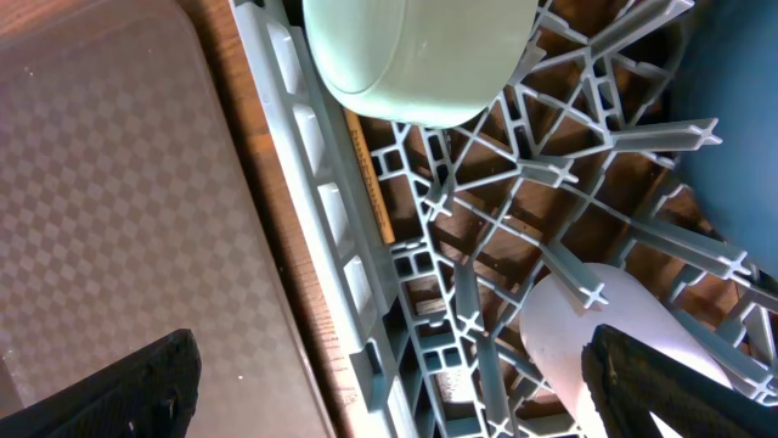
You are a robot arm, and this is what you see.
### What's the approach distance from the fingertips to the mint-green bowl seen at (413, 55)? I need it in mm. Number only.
86

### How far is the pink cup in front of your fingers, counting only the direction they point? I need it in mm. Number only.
77

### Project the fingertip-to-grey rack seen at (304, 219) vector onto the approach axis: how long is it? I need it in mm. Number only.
85

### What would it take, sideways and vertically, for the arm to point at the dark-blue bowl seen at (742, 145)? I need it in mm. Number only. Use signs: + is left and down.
-141, -33

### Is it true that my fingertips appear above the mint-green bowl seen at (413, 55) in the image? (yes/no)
no

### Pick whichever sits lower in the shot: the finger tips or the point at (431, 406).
the point at (431, 406)

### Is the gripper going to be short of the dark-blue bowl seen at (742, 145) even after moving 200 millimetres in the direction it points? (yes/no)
no

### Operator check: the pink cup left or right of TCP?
right

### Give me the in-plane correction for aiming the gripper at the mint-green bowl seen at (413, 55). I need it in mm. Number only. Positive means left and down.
-10, -65

